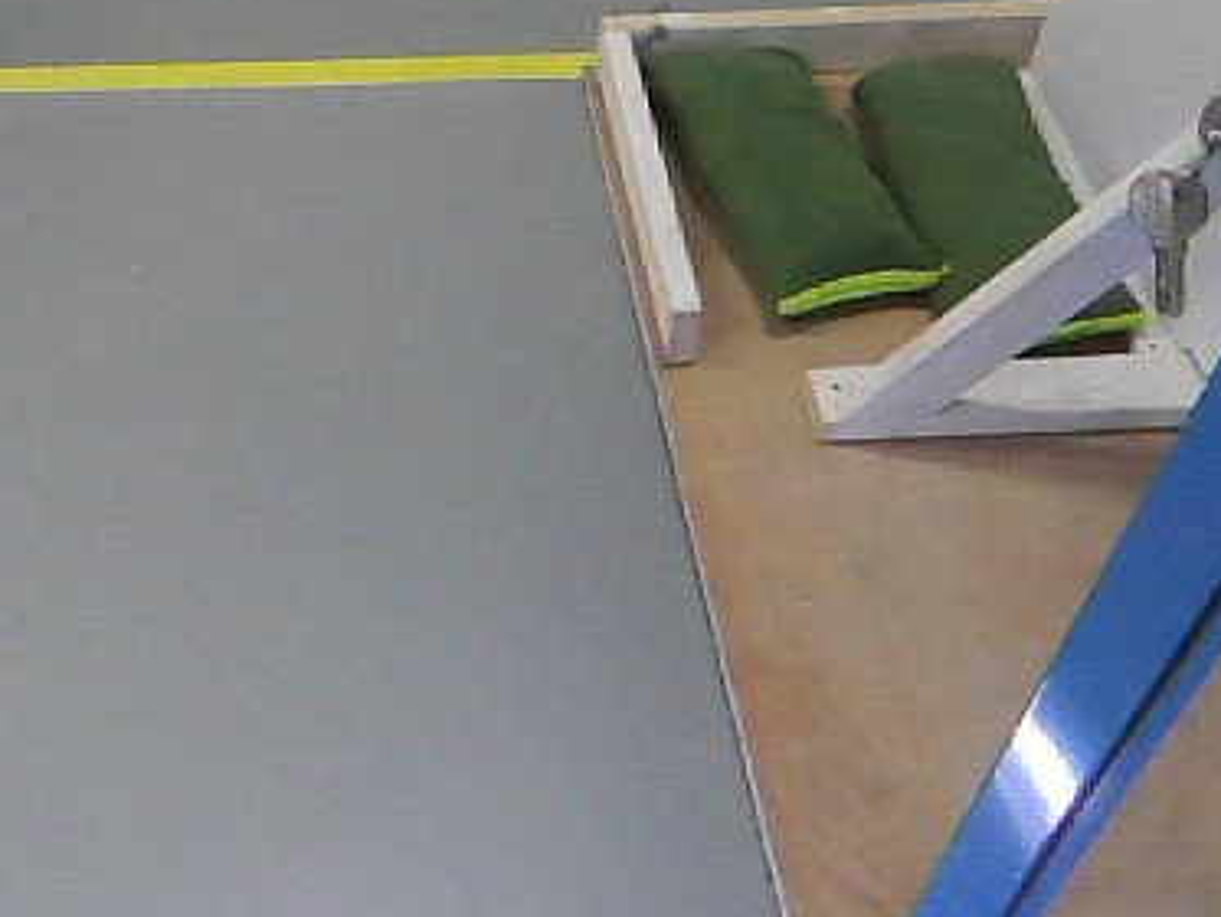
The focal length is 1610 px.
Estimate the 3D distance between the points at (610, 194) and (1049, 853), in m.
1.31
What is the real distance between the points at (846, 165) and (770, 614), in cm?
62.9
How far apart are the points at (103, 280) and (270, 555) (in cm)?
45.1
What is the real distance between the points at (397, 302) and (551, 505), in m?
0.33
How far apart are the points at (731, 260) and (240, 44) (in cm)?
77.4
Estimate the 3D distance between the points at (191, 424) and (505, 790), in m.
0.55
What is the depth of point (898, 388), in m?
1.63
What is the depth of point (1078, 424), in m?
1.69
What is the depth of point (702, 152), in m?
1.92
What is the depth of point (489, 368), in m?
1.79
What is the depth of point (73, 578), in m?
1.60
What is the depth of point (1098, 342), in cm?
177.5
